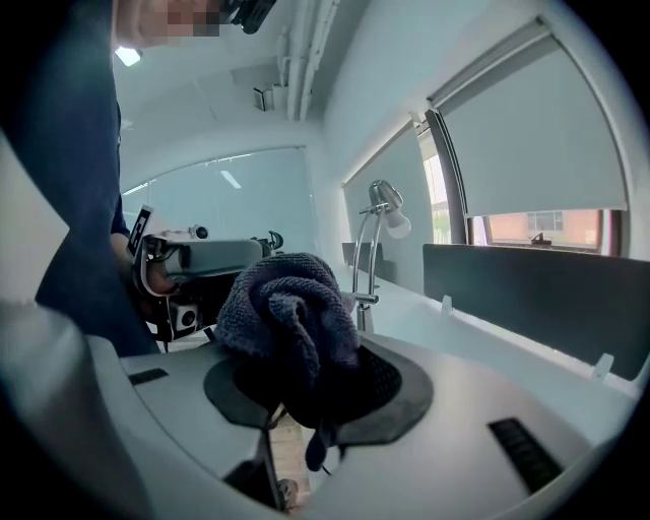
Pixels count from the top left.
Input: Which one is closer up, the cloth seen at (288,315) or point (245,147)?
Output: cloth seen at (288,315)
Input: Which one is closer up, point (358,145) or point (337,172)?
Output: point (358,145)
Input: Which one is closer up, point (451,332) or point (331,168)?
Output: point (451,332)
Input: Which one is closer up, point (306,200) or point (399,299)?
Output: point (399,299)
